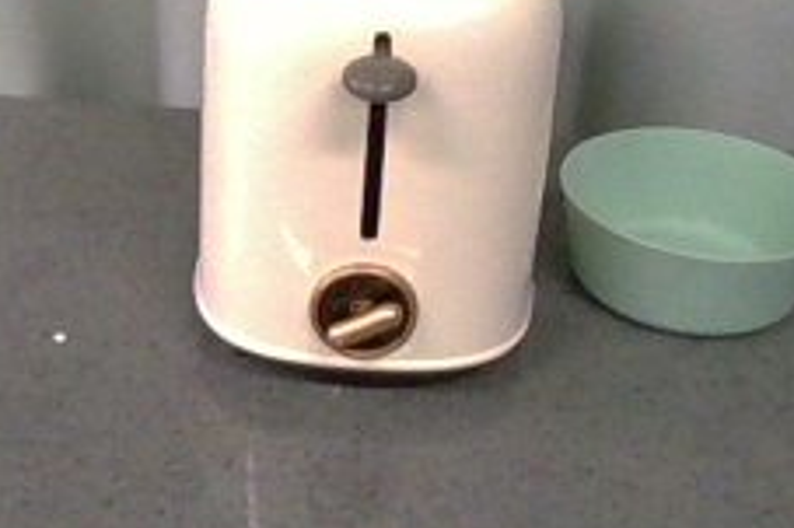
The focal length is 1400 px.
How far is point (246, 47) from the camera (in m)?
0.478
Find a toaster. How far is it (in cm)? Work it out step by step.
Pixel: (376, 71)
Endpoints: (204, 89), (549, 116)
Span in the image = sqrt((549 - 204)**2 + (116 - 89)**2) = 346 px
Actual span ~ 12.2 cm
Depth = focal length * actual span / span in the image = 1400 * 12.2 / 346 = 49.4 cm
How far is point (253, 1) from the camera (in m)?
0.473
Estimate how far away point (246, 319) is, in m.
0.533
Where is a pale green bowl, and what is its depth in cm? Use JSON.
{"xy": [687, 218], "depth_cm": 65.9}
